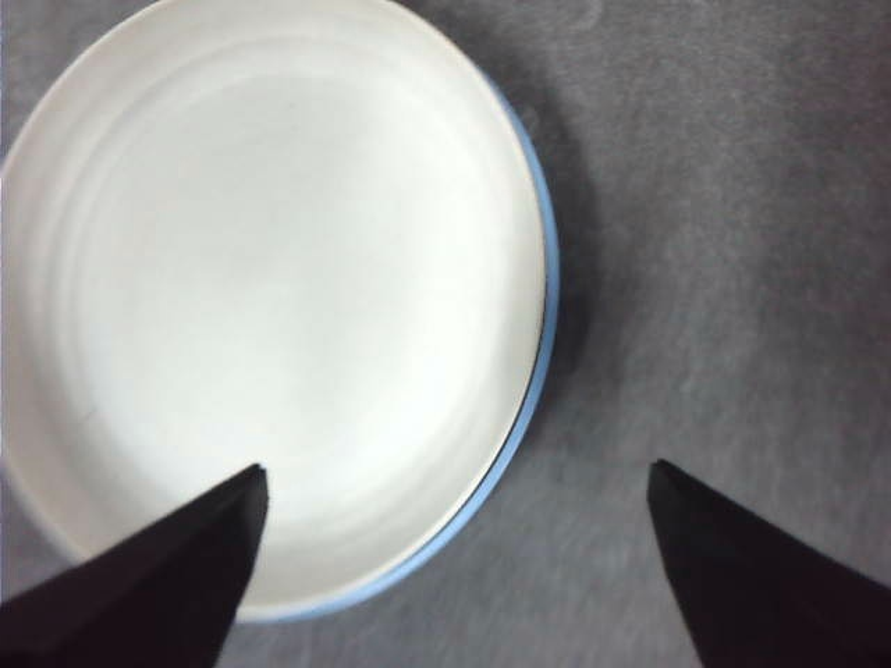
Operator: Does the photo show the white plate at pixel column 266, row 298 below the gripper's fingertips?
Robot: no
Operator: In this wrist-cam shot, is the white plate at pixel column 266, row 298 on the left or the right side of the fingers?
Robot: left
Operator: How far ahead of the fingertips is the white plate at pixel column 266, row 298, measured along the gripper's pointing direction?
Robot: 11.7 cm
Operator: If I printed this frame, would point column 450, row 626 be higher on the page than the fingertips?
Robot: no
